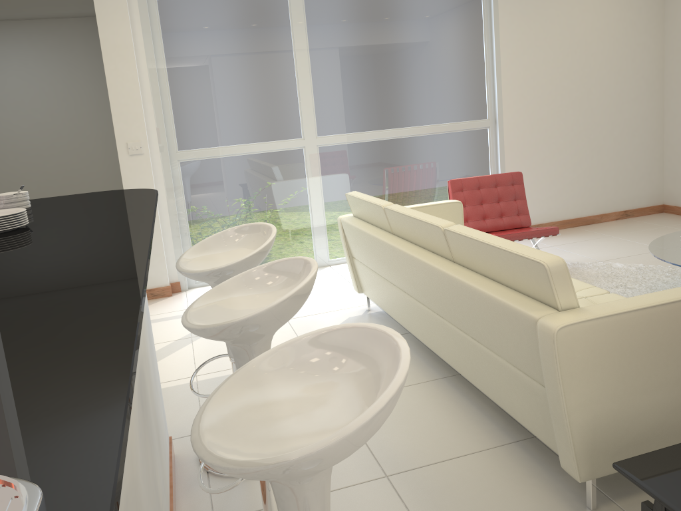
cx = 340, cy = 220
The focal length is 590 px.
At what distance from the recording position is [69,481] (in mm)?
454

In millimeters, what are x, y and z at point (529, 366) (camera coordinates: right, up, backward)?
(692, -532, -2152)

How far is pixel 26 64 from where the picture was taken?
331 inches

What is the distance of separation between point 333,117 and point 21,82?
212 inches

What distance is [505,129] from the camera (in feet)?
20.1

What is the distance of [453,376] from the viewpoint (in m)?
3.24

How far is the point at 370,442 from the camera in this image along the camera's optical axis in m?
2.67

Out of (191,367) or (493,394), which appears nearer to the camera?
(493,394)

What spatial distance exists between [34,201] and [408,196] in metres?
3.93

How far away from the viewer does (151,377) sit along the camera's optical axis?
219cm

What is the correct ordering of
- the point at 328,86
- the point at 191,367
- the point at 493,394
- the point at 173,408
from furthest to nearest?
1. the point at 328,86
2. the point at 191,367
3. the point at 173,408
4. the point at 493,394

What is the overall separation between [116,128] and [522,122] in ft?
13.1

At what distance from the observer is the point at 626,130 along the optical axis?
6.55 metres

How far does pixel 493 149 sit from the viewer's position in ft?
20.3

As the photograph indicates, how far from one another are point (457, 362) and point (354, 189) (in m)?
3.13

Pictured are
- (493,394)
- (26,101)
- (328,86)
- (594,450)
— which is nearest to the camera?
(594,450)

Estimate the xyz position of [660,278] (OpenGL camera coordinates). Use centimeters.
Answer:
(245, -44, -451)

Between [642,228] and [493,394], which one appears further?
[642,228]

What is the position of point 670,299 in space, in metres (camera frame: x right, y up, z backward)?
(1.13, -0.27, -2.02)

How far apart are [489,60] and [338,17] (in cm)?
164

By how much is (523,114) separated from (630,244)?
1.67 m

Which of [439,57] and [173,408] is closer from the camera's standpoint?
[173,408]

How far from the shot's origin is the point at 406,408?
2941 millimetres
